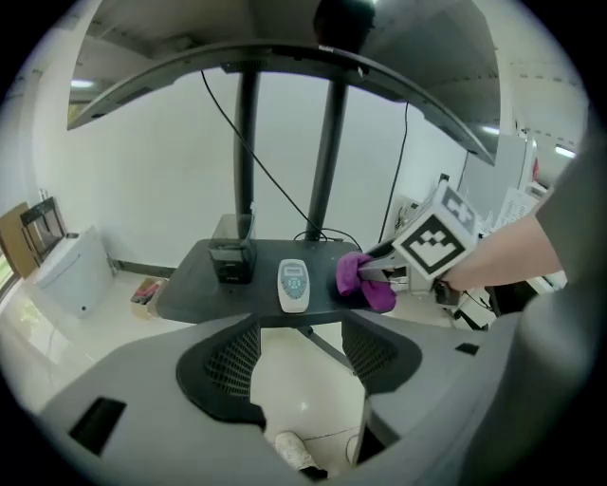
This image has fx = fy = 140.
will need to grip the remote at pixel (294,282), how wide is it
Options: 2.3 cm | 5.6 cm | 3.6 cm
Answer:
5.6 cm
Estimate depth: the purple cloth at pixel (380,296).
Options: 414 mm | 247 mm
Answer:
247 mm
